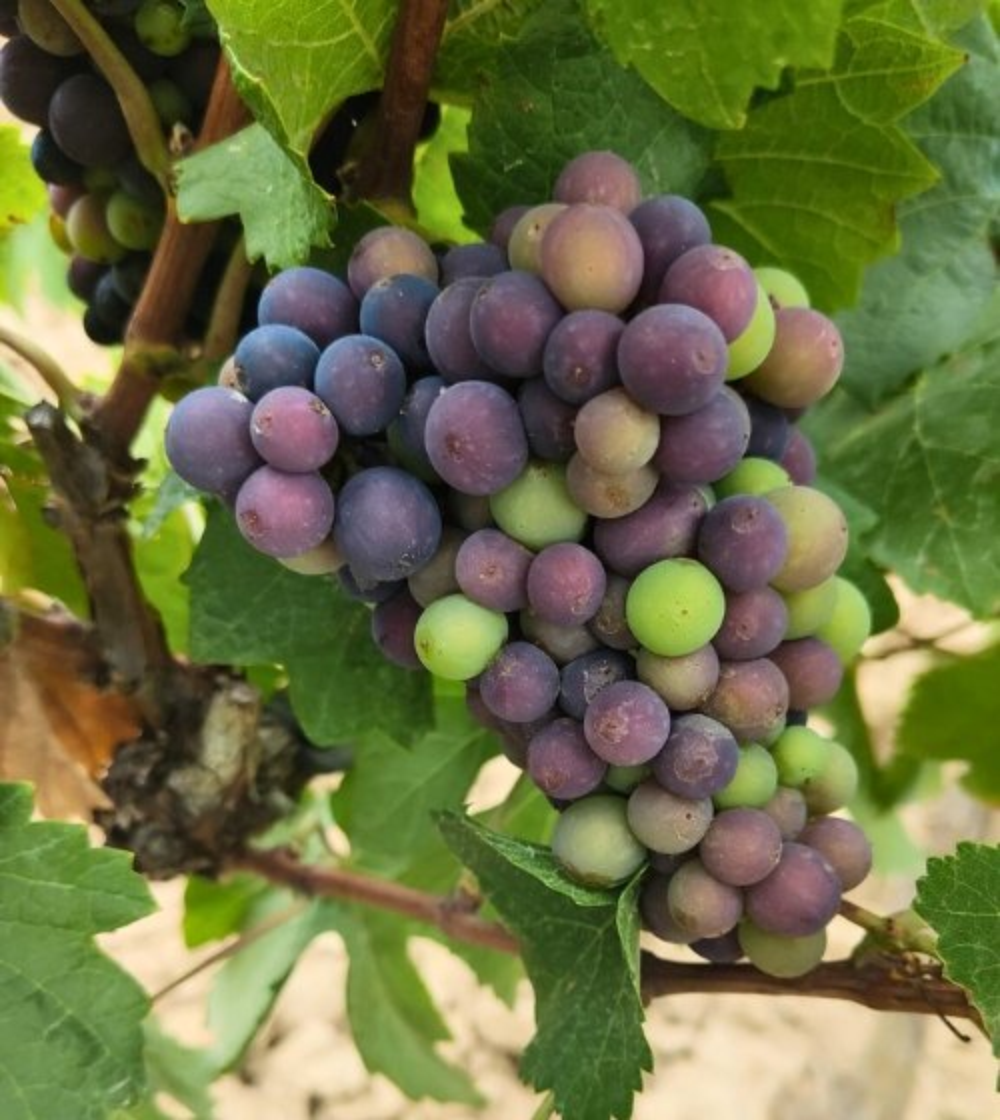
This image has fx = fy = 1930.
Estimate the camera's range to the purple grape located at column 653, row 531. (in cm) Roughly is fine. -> around 25 cm
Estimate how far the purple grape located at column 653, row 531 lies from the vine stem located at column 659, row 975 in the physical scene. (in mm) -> around 81 mm
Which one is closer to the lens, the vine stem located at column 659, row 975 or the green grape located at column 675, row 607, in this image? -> the green grape
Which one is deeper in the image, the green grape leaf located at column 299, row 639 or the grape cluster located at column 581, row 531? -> the green grape leaf
